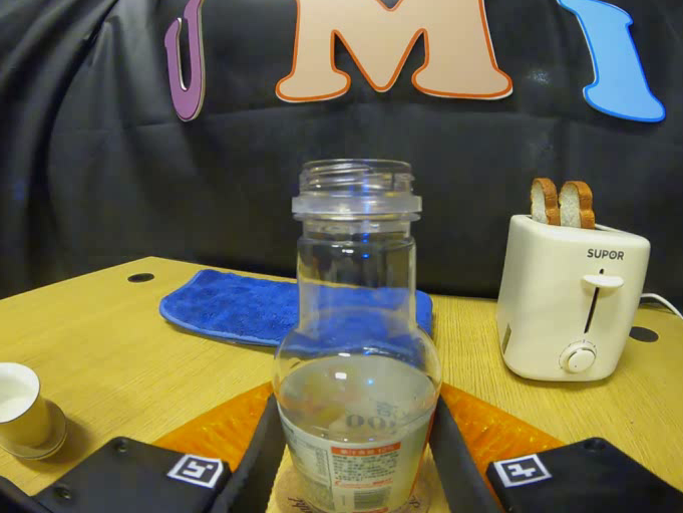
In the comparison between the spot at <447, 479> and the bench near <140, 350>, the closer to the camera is the spot at <447, 479>.
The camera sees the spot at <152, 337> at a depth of 344 mm.
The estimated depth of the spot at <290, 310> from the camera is 380 mm.
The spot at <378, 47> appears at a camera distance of 397 mm.
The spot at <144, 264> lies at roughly 687 mm from the camera.
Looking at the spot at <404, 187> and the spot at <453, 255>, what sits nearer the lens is the spot at <404, 187>.
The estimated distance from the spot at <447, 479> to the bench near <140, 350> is 356 mm.
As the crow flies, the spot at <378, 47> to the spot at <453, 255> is 390 mm.
